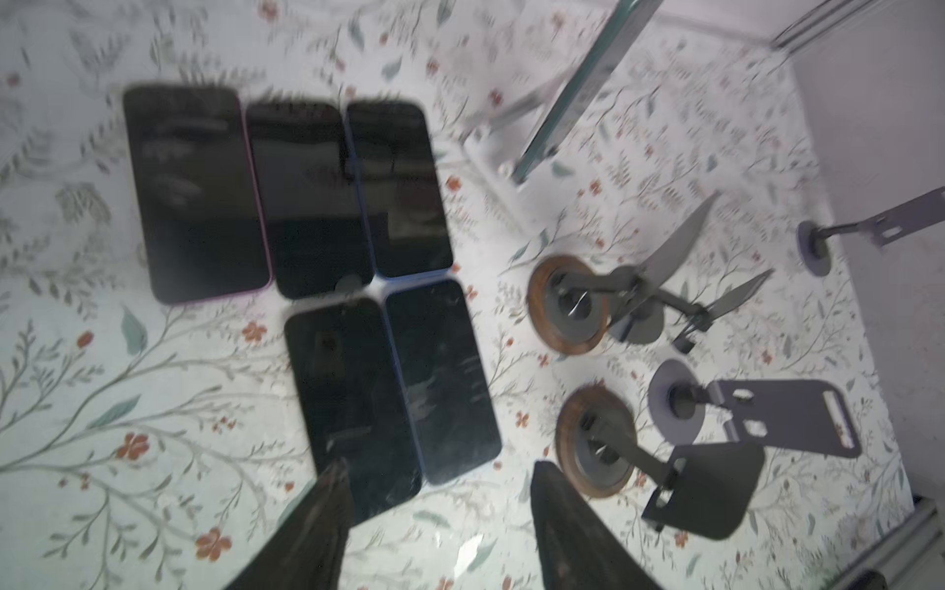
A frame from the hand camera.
length (the dark phone @ (316, 236)) (mm): 144
the dark phone @ (316, 236) camera range (mm): 253
